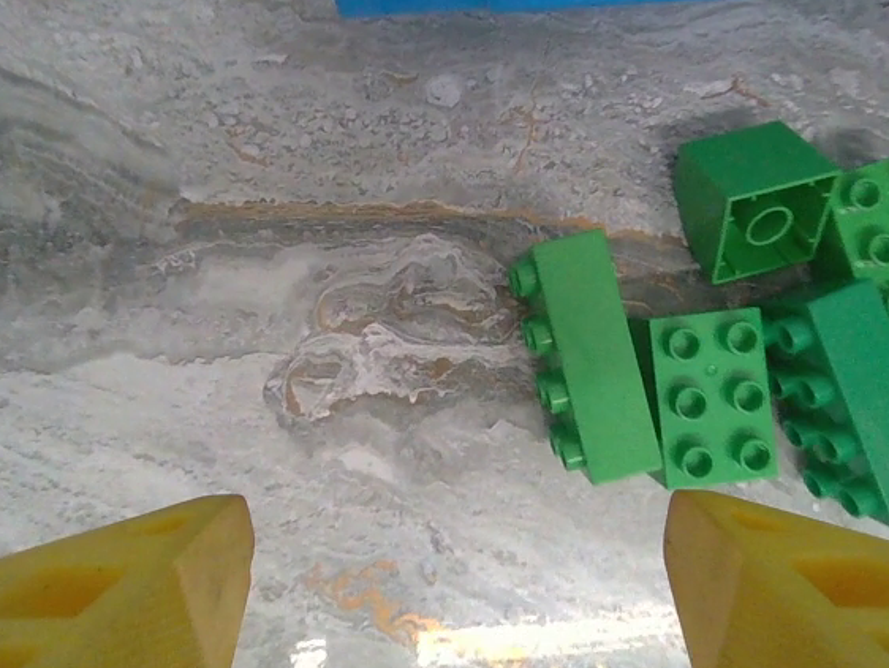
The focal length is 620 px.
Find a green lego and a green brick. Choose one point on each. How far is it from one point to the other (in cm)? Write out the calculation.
Green lego: at (753, 185), depth ≈ 16.1 cm
Green brick: at (853, 412), depth ≈ 15.9 cm
Gap across the image ≈ 6.4 cm
Depth gap = 16.1 - 15.9 = 0.2 cm
Distance = √(gap across the image² + depth gap²) = √(6.4² + 0.2²) = 6.4 cm
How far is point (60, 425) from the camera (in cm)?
18.6
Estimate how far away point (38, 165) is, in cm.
18.8
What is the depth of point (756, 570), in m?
0.067
